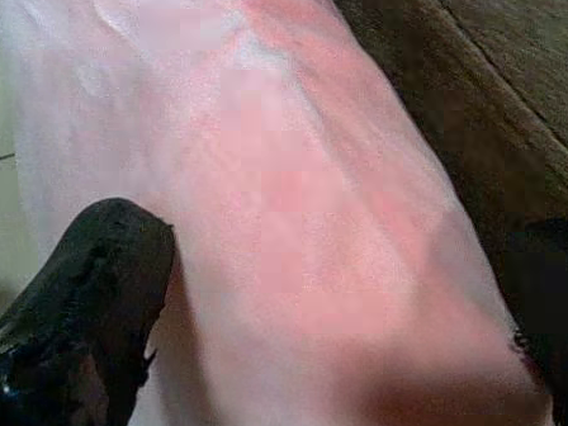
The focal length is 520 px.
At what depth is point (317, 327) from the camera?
0.088m

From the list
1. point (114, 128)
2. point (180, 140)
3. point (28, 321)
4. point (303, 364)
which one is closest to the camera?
point (28, 321)

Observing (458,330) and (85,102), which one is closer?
(458,330)

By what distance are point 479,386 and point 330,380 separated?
2.4 cm

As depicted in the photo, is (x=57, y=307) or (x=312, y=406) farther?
(x=312, y=406)

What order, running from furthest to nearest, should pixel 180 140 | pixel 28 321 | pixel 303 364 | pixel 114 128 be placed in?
pixel 114 128
pixel 180 140
pixel 303 364
pixel 28 321

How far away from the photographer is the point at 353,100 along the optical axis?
108mm

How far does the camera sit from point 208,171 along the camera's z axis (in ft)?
0.343

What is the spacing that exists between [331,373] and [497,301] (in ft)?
0.104

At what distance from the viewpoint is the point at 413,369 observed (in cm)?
8.3

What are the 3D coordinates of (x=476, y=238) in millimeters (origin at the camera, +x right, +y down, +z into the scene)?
(38, 5, 99)

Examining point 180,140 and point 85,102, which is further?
point 85,102

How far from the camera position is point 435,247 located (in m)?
0.089

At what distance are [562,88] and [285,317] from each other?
103 millimetres

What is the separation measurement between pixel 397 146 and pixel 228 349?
0.170 feet

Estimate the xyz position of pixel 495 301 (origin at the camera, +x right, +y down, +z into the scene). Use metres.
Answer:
(0.037, 0.015, 0.089)

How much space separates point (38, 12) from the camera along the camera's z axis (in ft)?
0.548

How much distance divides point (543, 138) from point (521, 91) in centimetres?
1.5

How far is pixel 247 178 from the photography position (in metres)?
0.100

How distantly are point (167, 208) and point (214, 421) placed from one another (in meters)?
0.044

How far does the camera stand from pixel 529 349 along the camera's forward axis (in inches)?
3.35

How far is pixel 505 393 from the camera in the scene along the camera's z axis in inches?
3.22

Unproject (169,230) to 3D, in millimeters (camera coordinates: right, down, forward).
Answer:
(-23, 3, 105)
